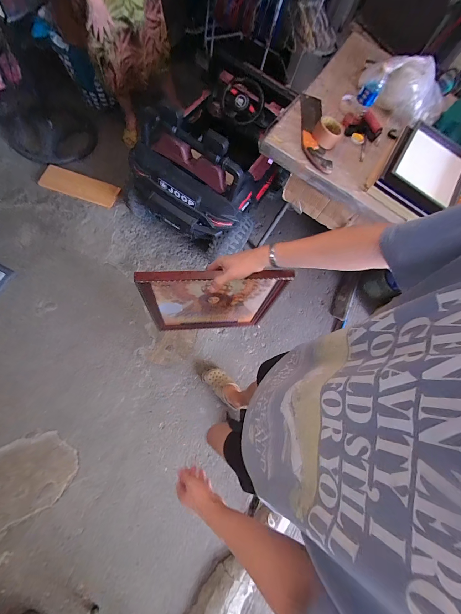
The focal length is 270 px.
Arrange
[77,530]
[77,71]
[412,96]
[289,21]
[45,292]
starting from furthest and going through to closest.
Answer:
1. [289,21]
2. [77,71]
3. [45,292]
4. [77,530]
5. [412,96]

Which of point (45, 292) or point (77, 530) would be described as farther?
point (45, 292)

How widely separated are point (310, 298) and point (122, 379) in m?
1.14

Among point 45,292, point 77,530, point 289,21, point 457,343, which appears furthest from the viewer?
point 289,21

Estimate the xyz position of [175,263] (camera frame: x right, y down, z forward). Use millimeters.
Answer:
(-316, -249, 1521)

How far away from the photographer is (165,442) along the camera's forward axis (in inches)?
48.81

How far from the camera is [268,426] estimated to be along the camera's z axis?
1.620ft

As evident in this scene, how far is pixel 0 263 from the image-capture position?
4.398ft

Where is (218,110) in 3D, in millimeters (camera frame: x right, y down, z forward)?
(-56, -959, 1299)

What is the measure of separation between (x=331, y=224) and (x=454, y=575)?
1.07 metres

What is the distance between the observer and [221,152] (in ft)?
3.11

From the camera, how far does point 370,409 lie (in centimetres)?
27.1

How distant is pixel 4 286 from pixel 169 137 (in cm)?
106.9

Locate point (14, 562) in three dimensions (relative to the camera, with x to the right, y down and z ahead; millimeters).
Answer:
(-817, 969, 1008)

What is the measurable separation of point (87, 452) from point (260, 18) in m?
2.50

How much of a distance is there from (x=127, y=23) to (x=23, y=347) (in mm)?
1526

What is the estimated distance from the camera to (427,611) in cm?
17.0

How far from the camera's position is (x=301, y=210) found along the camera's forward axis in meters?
1.09

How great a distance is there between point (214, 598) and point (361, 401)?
4.483 feet

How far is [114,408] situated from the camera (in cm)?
123.2

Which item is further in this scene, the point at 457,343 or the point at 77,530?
the point at 77,530

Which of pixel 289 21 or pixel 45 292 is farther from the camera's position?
pixel 289 21

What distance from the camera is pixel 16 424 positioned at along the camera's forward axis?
1.14 meters
